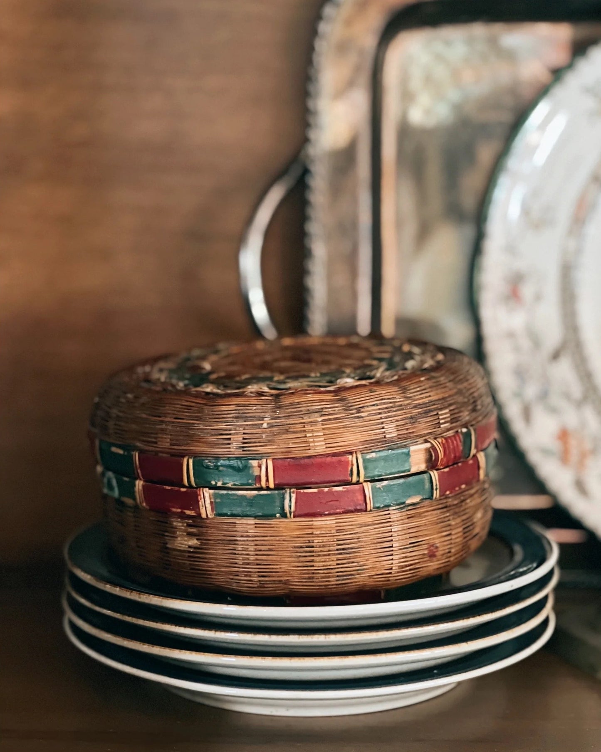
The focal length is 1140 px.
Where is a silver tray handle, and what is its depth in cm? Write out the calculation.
Pixel: (257, 243)
Endpoints: (254, 327), (301, 151)
Apparent size = sqrt((301 - 254)^2 + (327 - 151)^2) = 182 px
Real size: about 9.7 cm
Distance from the camera = focal length * real size / apparent size = 1140 * 9.7 / 182 = 60.8 cm
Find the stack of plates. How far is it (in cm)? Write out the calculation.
Pixel: (319, 636)
Endpoints: (70, 640), (552, 621)
Apparent size = sqrt((552 - 70)^2 + (640 - 621)^2) = 482 px
Real size: about 19.1 cm
Distance from the camera = focal length * real size / apparent size = 1140 * 19.1 / 482 = 45.2 cm
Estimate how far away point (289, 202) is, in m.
0.61
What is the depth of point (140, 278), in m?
0.62
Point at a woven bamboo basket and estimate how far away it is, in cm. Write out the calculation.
Pixel: (292, 397)
Endpoints: (93, 409), (487, 388)
Apparent size = sqrt((487 - 93)^2 + (409 - 388)^2) = 395 px
Real size: about 15.7 cm
Distance from the camera = focal length * real size / apparent size = 1140 * 15.7 / 395 = 45.3 cm
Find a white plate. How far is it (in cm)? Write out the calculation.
Pixel: (463, 586)
Endpoints: (76, 575), (553, 564)
Apparent size = sqrt((553 - 76)^2 + (575 - 564)^2) = 477 px
Real size: about 19.3 cm
Distance from the camera = focal length * real size / apparent size = 1140 * 19.3 / 477 = 46.1 cm
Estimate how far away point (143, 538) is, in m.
0.46
